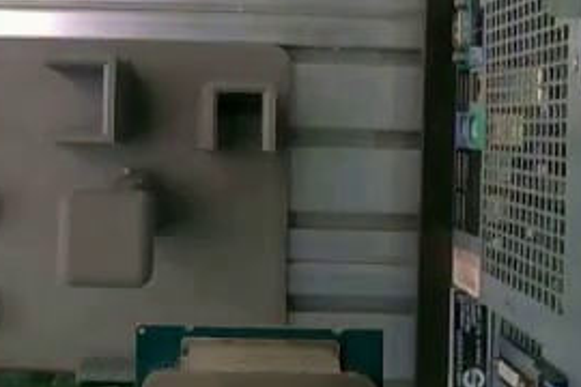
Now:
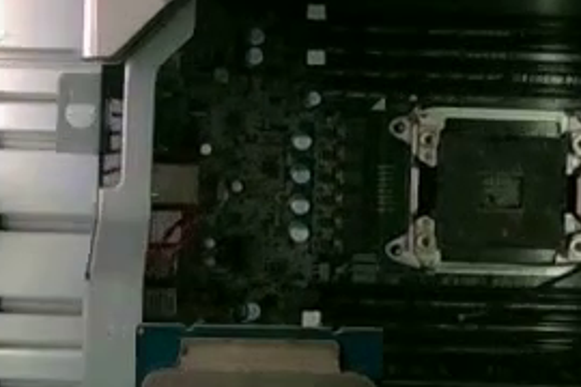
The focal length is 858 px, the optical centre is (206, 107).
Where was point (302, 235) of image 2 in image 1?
out of view
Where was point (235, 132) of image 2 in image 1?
hidden
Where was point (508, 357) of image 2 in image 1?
out of view
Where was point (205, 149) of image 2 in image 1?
hidden
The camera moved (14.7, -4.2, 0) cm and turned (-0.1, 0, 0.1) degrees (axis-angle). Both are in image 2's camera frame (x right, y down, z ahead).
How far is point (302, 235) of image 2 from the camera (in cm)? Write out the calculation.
Match in image 1: out of view, so can't triangulate
Estimated depth ≈ 38.0 cm
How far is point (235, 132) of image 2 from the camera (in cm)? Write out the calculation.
Match in image 1: hidden, so can't triangulate
Estimated depth ≈ 39.0 cm
